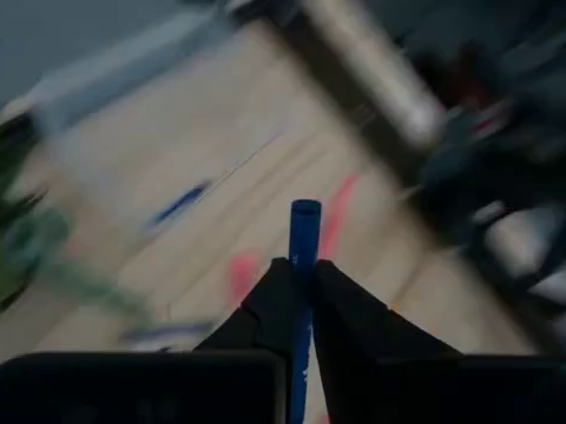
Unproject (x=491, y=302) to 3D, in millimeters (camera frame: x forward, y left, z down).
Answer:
(570, -308, 134)

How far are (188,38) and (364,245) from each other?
310 mm

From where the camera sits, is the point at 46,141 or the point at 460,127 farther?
the point at 460,127

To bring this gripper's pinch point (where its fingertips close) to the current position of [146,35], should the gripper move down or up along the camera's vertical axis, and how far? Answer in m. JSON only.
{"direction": "up", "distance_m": 0.171}

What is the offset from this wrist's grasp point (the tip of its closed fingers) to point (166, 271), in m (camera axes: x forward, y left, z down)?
(0.235, 0.113, 0.034)

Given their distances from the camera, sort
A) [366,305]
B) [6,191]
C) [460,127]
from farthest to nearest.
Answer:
[460,127], [6,191], [366,305]

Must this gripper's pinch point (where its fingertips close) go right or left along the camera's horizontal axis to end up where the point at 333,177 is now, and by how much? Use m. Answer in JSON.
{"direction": "right", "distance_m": 0.056}

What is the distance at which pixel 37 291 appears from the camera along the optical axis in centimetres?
28.8

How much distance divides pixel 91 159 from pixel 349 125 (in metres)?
0.33

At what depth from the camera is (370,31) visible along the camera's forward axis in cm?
61.8

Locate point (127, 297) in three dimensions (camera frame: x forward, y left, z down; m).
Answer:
(0.320, 0.132, 0.073)

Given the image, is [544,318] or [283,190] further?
[544,318]

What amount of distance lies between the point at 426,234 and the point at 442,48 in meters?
2.03

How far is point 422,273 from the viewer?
0.51 metres

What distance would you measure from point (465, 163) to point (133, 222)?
41.2 centimetres

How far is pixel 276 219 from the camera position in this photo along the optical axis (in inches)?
16.60

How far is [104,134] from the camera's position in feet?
1.14

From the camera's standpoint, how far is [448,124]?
0.62 metres

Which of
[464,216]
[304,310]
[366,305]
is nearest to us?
[366,305]

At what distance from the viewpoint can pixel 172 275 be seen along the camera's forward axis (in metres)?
0.35

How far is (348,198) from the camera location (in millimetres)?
487

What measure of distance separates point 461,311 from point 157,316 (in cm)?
41.2

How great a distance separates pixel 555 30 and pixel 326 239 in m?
2.75

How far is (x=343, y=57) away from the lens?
1.831ft

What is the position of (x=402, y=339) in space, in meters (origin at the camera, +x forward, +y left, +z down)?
(0.063, -0.020, 0.021)

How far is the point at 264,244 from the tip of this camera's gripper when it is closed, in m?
0.30
